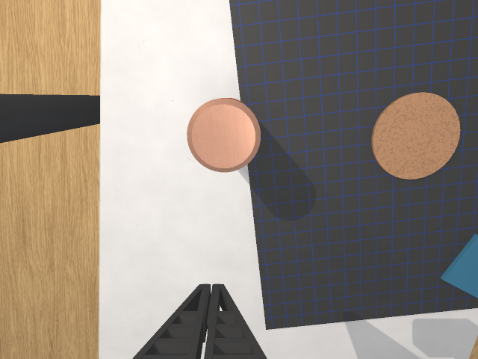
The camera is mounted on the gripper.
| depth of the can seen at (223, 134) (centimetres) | 21.6 |
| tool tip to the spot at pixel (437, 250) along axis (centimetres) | 24.9 |
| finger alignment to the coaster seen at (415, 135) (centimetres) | 21.2 to the right, 5.2 up |
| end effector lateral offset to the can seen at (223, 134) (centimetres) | 0.1 to the right |
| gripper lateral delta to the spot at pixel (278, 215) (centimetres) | 6.1 to the right |
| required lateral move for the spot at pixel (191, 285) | left |
